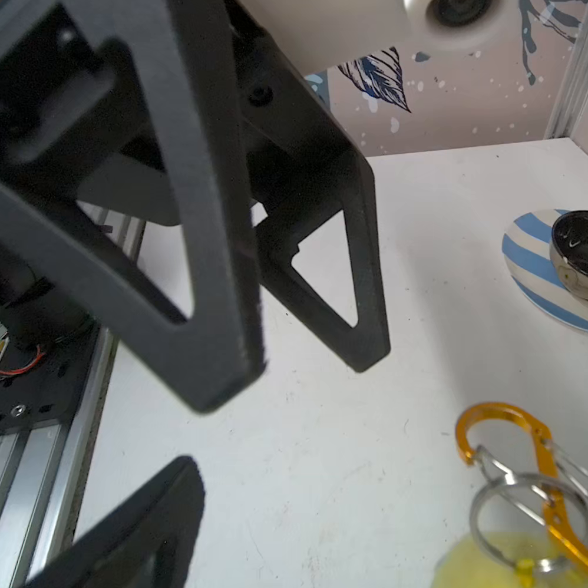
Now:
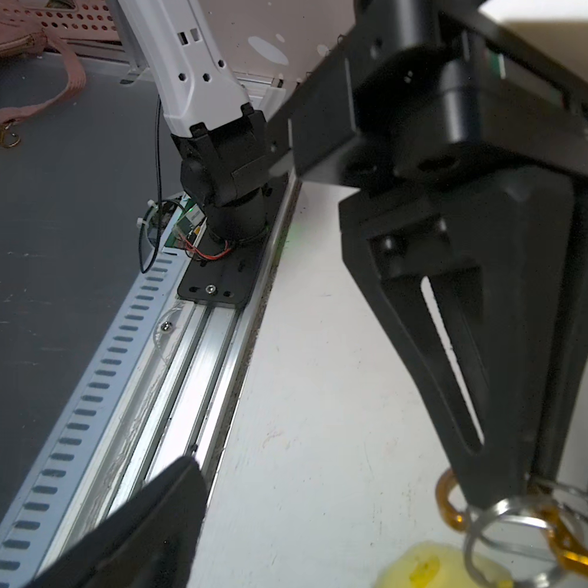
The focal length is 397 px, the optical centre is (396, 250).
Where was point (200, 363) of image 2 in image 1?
[12, 510]
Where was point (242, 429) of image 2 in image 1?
hidden
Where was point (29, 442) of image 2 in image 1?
out of view
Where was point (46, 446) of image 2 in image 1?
out of view
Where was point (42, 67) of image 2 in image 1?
out of view
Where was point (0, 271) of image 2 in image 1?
out of view
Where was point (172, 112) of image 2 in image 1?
out of view
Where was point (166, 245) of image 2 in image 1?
out of view
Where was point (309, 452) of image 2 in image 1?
hidden
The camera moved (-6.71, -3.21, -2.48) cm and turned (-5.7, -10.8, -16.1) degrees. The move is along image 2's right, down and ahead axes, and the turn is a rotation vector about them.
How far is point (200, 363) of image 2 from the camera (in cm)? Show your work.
Match in image 1: (12, 510)
Lens distortion: small, but non-square pixels can throw off triangulation
Estimated depth ≈ 37.8 cm
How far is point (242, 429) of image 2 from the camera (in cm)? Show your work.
Match in image 1: hidden, so can't triangulate
Estimated depth ≈ 34.9 cm
